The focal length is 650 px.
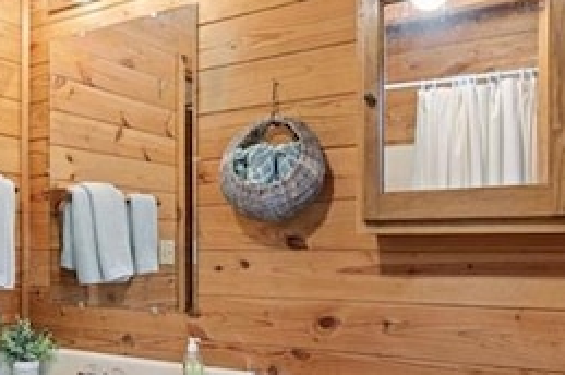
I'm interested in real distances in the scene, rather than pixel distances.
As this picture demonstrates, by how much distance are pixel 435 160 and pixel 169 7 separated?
96 cm

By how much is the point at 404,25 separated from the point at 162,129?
0.77 metres

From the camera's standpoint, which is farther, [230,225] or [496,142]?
[230,225]

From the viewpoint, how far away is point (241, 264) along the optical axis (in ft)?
6.08

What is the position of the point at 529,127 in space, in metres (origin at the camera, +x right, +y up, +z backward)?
(0.51, 0.12, -1.52)

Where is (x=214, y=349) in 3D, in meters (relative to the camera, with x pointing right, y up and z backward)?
(-0.20, -0.48, -1.86)

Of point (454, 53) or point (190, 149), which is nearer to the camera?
point (454, 53)

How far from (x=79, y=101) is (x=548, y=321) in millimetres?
1549

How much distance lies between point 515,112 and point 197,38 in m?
0.92

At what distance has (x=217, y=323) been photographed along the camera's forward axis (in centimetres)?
186

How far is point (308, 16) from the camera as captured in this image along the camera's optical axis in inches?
71.7

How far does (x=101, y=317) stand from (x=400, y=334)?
0.98 m

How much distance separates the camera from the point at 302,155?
1724 millimetres

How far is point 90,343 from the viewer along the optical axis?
2.07m

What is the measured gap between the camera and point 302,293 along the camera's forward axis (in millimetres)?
1764

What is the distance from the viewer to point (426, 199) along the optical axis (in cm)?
157

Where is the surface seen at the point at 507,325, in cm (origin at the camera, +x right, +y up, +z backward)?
(50, -32, -155)

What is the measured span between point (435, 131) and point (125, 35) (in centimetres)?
106

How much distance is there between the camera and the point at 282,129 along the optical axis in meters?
1.79

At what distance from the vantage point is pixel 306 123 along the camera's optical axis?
70.6 inches

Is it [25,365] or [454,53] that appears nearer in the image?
[454,53]
